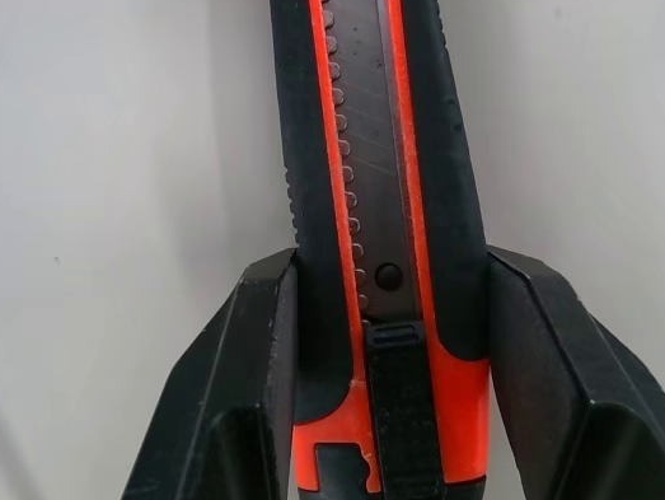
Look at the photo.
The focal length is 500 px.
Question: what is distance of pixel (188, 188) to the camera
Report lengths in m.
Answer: 0.101 m.

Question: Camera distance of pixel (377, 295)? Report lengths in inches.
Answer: 3.6 in.

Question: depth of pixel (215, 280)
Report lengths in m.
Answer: 0.101 m.

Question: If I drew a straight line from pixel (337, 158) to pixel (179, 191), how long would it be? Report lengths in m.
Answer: 0.034 m.

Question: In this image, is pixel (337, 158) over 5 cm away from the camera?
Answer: Yes.

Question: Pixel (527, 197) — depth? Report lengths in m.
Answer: 0.095 m.

